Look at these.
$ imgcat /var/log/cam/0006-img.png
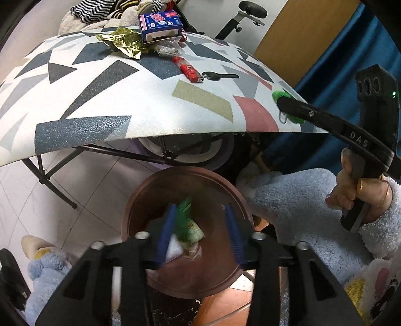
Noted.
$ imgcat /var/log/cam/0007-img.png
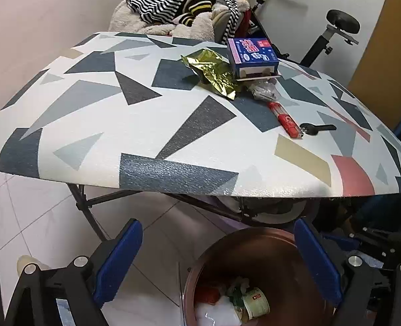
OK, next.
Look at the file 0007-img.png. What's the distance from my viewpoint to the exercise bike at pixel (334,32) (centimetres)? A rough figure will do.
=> 76 cm
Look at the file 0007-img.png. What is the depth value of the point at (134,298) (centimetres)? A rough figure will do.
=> 48 cm
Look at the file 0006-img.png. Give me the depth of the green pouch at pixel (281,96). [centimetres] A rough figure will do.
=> 13 cm
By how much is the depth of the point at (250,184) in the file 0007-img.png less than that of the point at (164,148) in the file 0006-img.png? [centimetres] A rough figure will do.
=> 21 cm
